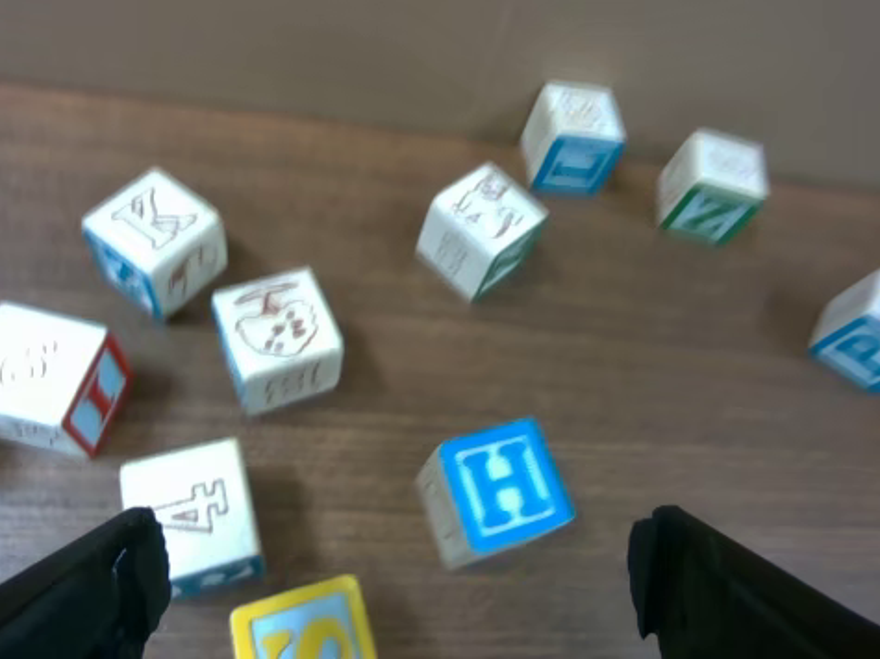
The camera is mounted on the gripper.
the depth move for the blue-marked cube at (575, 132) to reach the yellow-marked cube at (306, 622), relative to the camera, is closer
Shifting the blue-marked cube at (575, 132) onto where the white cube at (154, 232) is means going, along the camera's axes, 0.143 m left, 0.048 m down and 0.054 m back.
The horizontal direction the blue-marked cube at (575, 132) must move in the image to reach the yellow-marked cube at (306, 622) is left.
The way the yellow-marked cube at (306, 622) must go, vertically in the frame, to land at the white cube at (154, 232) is up.
